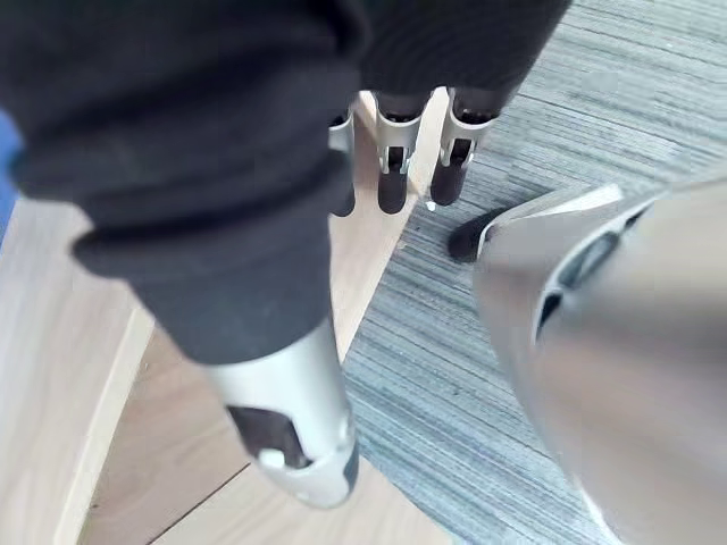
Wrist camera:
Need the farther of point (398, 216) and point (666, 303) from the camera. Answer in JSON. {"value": "point (398, 216)"}
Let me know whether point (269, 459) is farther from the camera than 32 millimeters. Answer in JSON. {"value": true}
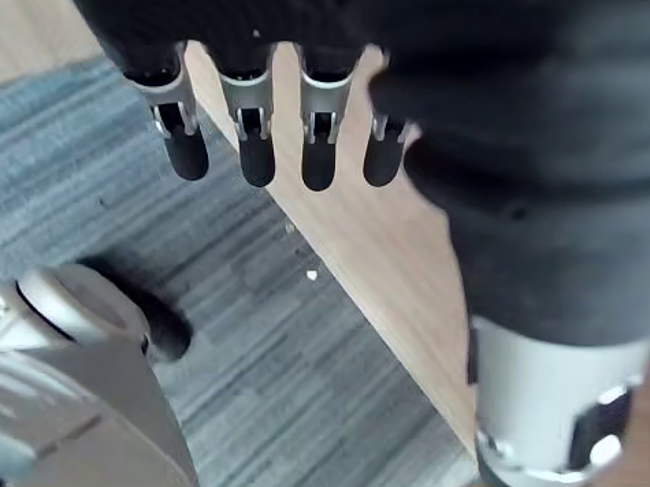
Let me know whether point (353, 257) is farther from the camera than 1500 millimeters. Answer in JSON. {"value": false}
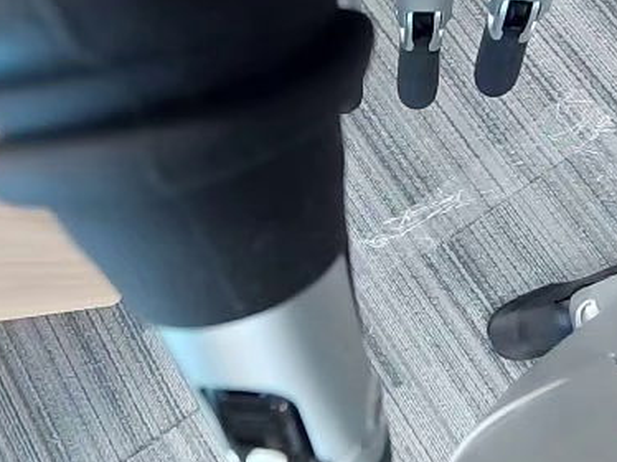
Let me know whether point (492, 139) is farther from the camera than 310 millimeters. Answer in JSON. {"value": true}
